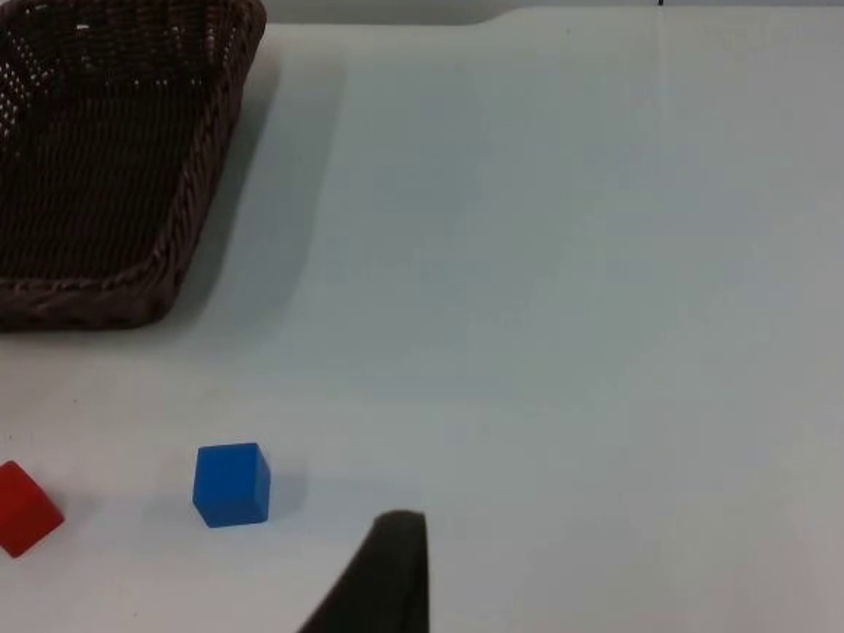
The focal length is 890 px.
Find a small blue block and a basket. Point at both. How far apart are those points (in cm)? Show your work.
Small blue block: pixel (233, 483), depth ≈ 41.7 cm
Basket: pixel (203, 148), depth ≈ 53.5 cm
Difference in the image plane ≈ 18.8 cm
Depth difference = 53.5 - 41.7 = 11.8 cm
Distance = sqrt(difference in the image plane^2 + depth difference^2) = sqrt(18.8^2 + 11.8^2) = 22.2 cm
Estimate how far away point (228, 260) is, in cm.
55.3
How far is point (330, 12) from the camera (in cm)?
74.0
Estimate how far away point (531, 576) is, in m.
0.411
